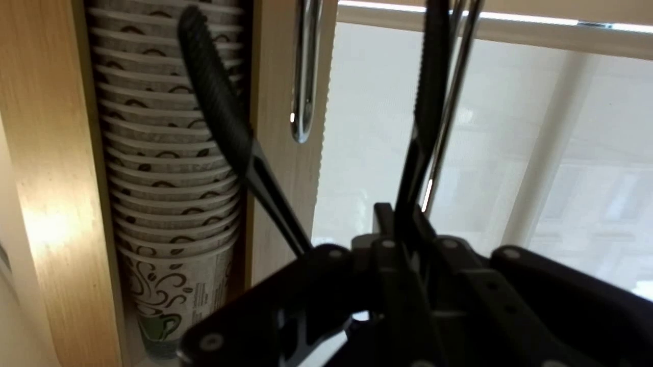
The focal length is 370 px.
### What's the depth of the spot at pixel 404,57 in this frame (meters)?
Close to 0.74 meters.

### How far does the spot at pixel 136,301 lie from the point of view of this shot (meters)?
Approximately 0.27 meters.

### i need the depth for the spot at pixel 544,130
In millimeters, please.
665 millimeters.

